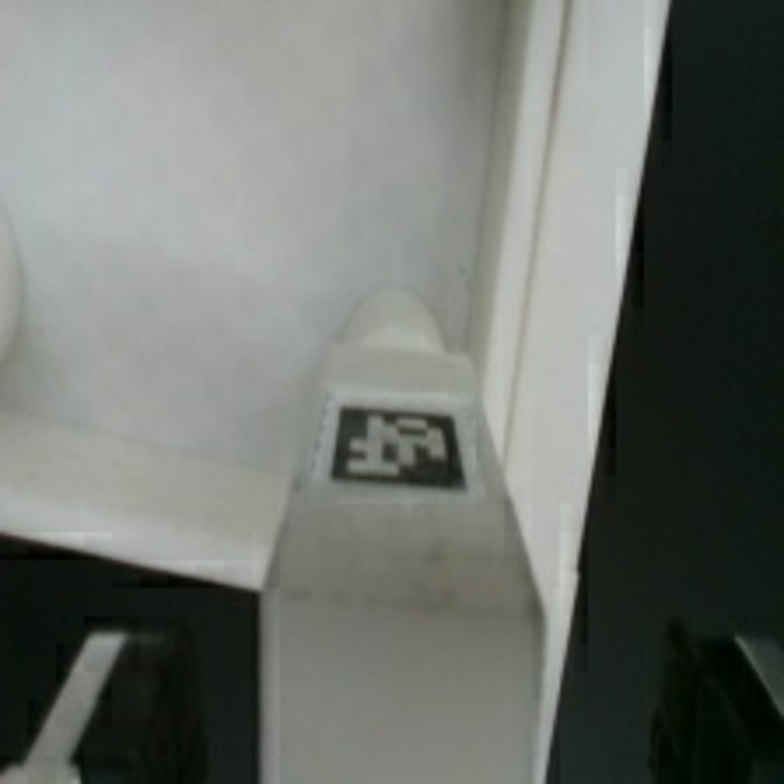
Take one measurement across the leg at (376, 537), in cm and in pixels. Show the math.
Actual size ≈ 3.1 cm
Edge pixels: (278, 537), (519, 537)
Apparent size = 519 − 278 = 241 px
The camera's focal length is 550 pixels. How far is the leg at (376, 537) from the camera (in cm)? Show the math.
Depth = focal length × actual size ÷ apparent size = 550 × 3.1 ÷ 241 = 7.1 cm
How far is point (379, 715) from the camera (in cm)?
6.5
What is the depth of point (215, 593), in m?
0.164
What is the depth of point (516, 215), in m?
0.121
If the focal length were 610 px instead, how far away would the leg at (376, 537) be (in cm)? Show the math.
Depth = focal length × actual size ÷ apparent size = 610 × 3.1 ÷ 241 = 7.8 cm
